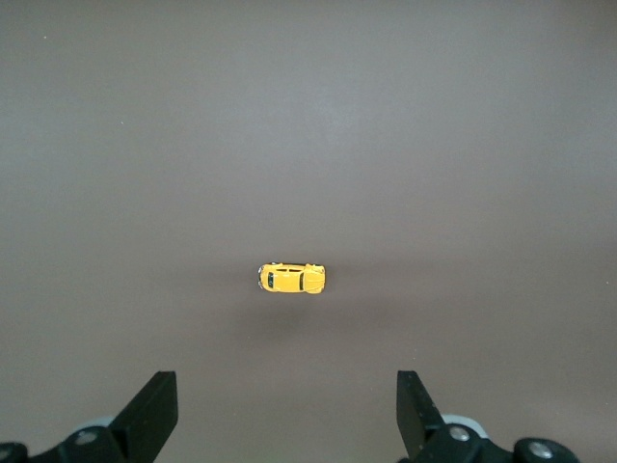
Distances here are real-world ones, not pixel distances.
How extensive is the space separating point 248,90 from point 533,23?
447mm

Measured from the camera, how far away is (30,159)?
0.610 m

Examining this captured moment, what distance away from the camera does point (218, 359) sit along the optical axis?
2.159 ft

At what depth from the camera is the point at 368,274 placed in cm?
62.9

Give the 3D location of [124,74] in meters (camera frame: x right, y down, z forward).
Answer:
(-0.295, -0.255, 0.587)

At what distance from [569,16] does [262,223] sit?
566mm

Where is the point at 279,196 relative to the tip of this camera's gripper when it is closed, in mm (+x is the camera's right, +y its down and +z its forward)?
(-42, -127, 447)

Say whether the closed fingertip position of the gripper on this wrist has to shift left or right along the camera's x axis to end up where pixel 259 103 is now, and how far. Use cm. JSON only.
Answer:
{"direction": "left", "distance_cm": 7.1}

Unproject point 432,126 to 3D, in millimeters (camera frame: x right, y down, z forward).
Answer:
(191, -172, 589)

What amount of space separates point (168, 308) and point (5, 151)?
36.8 centimetres

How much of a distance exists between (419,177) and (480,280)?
0.202 m

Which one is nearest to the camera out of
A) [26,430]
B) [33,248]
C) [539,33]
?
[539,33]

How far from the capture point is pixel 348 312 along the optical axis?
25.20 inches

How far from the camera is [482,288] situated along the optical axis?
0.629m

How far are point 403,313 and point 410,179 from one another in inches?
8.85

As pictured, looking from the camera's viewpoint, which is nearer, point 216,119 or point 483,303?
point 216,119

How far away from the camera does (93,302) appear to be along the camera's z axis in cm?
64.6

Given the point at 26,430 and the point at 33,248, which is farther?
the point at 26,430

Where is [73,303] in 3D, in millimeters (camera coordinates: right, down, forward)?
(-415, 118, 647)

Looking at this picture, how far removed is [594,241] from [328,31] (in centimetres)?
54.9

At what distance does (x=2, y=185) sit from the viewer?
61.7 centimetres

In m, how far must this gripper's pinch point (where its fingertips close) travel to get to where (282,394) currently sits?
0.549

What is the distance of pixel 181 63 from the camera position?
58.2 centimetres

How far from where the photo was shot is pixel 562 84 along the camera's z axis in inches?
22.64

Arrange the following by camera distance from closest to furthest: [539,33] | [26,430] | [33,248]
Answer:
1. [539,33]
2. [33,248]
3. [26,430]

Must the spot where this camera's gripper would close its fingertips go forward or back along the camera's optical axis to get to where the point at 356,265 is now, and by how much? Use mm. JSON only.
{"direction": "forward", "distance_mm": 463}
